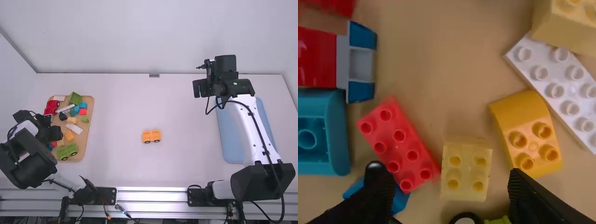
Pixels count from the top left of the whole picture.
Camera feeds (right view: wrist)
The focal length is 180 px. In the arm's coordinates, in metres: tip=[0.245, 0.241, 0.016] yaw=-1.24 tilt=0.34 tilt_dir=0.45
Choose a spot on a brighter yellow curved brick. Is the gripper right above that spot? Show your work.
Brighter yellow curved brick: at (527, 133)
Spot straight below the gripper: (453, 162)
Offset right in the picture ≈ 0.049 m
Offset up in the picture ≈ 0.019 m
Picture right, in the arm's axes = (cos(yaw), sin(yaw)) = (cos(-1.24), sin(-1.24)) = (0.325, -0.946)
Picture up, in the arm's axes = (-sin(yaw), cos(yaw)) = (0.946, 0.325)
Move = offset right × picture right + offset up × picture up = 0.049 × (0.325, -0.946) + 0.019 × (0.946, 0.325) = (0.034, -0.040) m
Goal = tip + move = (0.245, 0.241) + (0.034, -0.040) = (0.279, 0.201) m
Length of the move = √(0.034² + (-0.040)²) = 0.052 m
Lined up (within 0.02 m)? 0.052 ≥ 0.02, so no
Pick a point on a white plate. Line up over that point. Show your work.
White plate: at (556, 86)
Spot straight below the gripper: (453, 162)
Offset right in the picture ≈ 0.069 m
Offset up in the picture ≈ 0.049 m
Picture right, in the arm's axes = (cos(yaw), sin(yaw)) = (cos(-1.24), sin(-1.24)) = (0.325, -0.946)
Picture up, in the arm's axes = (-sin(yaw), cos(yaw)) = (0.946, 0.325)
Move = offset right × picture right + offset up × picture up = 0.069 × (0.325, -0.946) + 0.049 × (0.946, 0.325) = (0.069, -0.049) m
Goal = tip + move = (0.245, 0.241) + (0.069, -0.049) = (0.314, 0.192) m
Length of the move = √(0.069² + (-0.049)²) = 0.085 m
Lined up already (within 0.02 m)? 0.085 ≥ 0.02, so no
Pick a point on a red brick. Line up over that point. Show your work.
Red brick: at (398, 145)
Spot straight below the gripper: (453, 162)
Offset right in the picture ≈ -0.038 m
Offset up in the picture ≈ 0.009 m
Picture right, in the arm's axes = (cos(yaw), sin(yaw)) = (cos(-1.24), sin(-1.24)) = (0.325, -0.946)
Picture up, in the arm's axes = (-sin(yaw), cos(yaw)) = (0.946, 0.325)
Move = offset right × picture right + offset up × picture up = -0.038 × (0.325, -0.946) + 0.009 × (0.946, 0.325) = (-0.004, 0.039) m
Goal = tip + move = (0.245, 0.241) + (-0.004, 0.039) = (0.241, 0.280) m
Length of the move = √((-0.004)² + 0.039²) = 0.039 m
Lined up already (within 0.02 m)? 0.039 ≥ 0.02, so no
